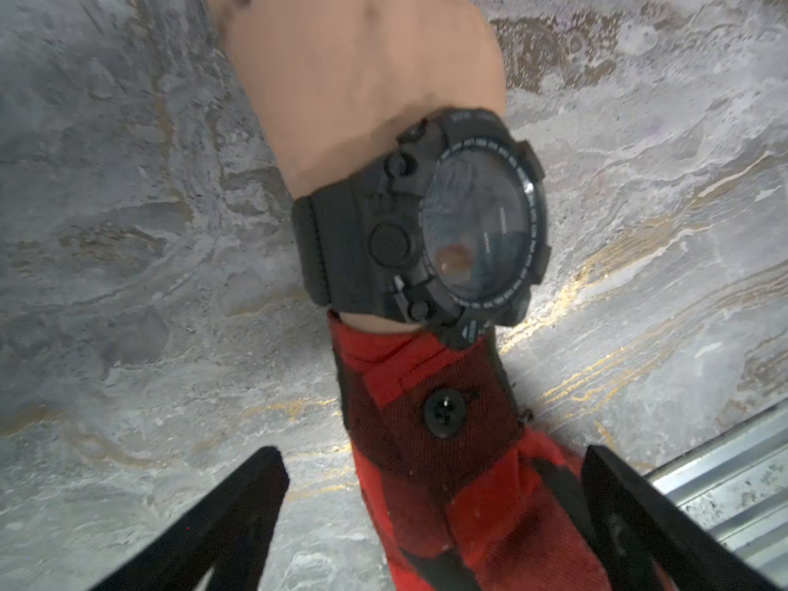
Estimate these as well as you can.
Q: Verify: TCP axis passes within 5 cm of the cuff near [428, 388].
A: yes
